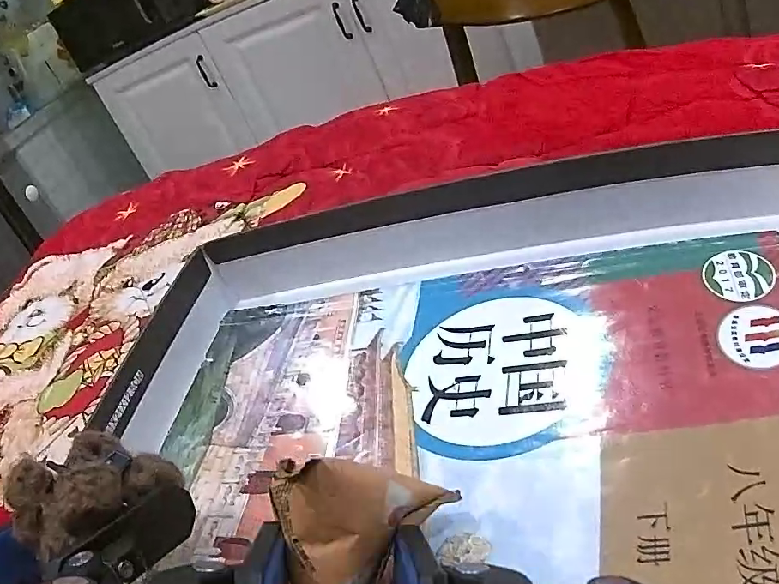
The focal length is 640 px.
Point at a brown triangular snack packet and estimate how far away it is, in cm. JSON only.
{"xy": [339, 511], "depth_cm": 13.1}
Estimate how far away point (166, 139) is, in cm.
192.8
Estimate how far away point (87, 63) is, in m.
1.793
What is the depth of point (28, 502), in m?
0.175
